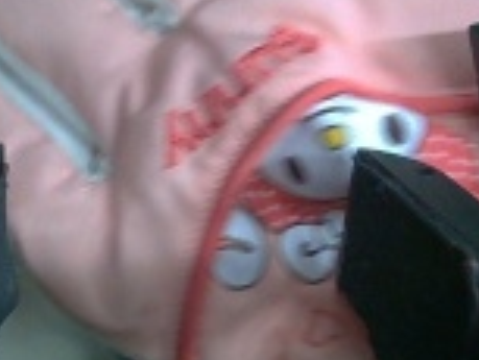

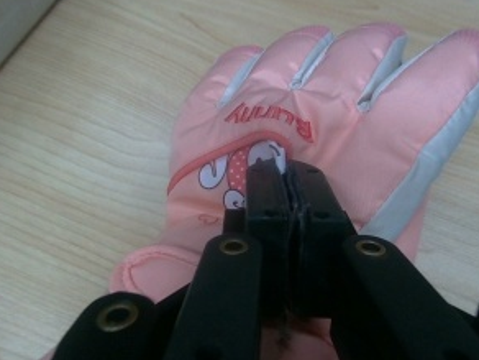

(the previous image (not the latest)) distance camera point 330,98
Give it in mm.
96 millimeters.
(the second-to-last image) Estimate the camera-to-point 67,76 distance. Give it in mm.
105 millimeters.
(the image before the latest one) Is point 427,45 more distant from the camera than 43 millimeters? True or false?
True.
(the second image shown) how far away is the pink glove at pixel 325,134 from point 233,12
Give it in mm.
152 millimeters.
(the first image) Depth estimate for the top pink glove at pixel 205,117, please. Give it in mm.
96 millimeters.
